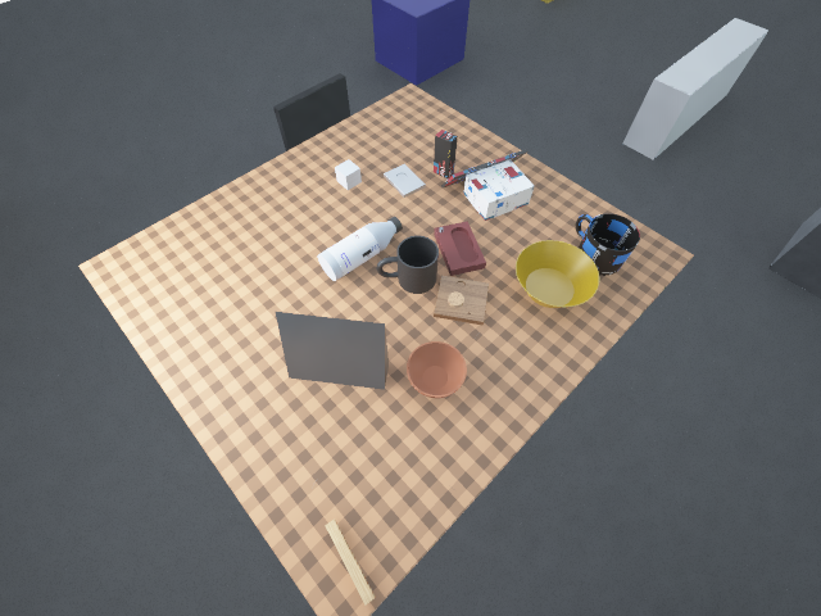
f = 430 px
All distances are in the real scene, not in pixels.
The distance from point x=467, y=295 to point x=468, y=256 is 3.6 inches.
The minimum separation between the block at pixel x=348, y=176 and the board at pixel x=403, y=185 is 2.0 inches.
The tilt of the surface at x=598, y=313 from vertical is 90 deg.
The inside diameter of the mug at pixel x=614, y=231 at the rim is 3.3 inches.
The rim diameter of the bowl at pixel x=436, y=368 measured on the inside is 3.4 inches.
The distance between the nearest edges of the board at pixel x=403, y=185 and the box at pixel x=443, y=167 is 1.6 inches.
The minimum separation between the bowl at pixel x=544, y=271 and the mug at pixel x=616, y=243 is 0.5 inches.
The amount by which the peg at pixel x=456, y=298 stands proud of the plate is 0.3 inches.
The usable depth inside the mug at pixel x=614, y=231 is 2.7 inches.
